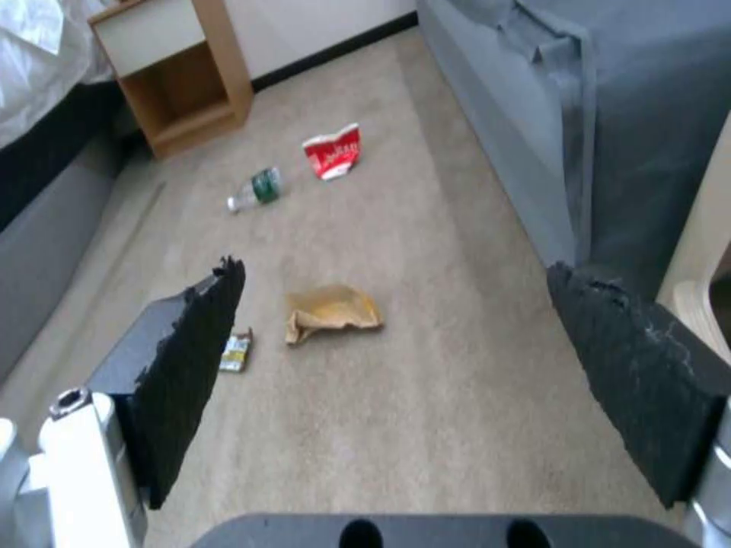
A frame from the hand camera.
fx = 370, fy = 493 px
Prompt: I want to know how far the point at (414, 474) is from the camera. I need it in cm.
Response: 49.7 centimeters from the camera.

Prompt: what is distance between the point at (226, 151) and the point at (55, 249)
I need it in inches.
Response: roughly 23.5 inches

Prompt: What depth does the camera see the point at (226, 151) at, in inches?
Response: About 56.7 inches.

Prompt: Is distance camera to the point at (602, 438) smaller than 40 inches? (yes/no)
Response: yes

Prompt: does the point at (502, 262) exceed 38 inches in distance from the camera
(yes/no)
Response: no

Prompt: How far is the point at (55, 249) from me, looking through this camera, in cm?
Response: Roughly 110.6 centimeters.

